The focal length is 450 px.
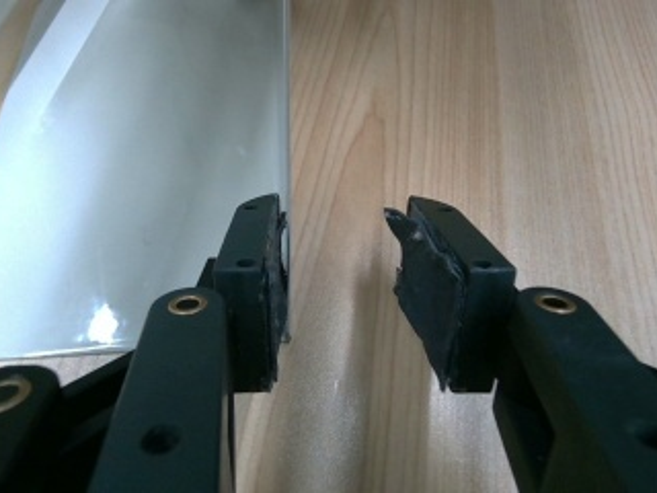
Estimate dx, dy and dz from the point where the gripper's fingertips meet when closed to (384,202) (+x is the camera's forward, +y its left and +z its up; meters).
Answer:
(0.012, -0.009, 0.014)

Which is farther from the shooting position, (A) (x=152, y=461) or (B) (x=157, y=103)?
(B) (x=157, y=103)

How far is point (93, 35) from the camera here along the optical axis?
146 millimetres

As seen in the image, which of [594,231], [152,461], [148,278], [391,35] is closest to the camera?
[152,461]

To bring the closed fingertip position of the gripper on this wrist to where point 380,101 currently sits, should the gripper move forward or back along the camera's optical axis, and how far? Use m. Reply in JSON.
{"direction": "forward", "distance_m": 0.030}

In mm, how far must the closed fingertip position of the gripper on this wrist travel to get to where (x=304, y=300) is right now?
17

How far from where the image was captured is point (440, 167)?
0.131m

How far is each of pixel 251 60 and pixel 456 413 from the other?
4.65 inches

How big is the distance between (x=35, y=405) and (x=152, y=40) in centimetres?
13.4

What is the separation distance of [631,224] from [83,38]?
178 millimetres

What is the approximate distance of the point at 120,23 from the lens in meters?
0.152

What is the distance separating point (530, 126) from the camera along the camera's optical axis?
0.141 metres

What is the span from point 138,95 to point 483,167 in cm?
10.4

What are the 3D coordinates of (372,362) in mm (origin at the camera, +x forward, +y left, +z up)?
(103, -10, -27)

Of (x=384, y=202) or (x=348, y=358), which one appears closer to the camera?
(x=348, y=358)

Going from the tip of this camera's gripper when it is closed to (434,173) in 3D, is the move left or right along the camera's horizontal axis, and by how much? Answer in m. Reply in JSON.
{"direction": "right", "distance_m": 0.024}

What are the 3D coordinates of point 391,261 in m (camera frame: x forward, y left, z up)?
(0.115, -0.016, -0.004)

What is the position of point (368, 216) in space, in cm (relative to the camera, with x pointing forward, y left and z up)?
(12.1, -1.1, 0.8)

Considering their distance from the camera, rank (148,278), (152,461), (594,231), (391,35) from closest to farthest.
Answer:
(152,461) → (148,278) → (594,231) → (391,35)

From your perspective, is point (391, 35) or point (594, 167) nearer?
point (594, 167)

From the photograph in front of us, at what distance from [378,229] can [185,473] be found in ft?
0.288

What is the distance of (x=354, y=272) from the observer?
11.3cm

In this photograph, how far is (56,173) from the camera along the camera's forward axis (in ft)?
0.372

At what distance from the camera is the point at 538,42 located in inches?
6.32

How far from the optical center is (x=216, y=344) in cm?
5.6

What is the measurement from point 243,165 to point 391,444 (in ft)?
0.251

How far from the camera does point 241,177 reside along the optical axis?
115 millimetres
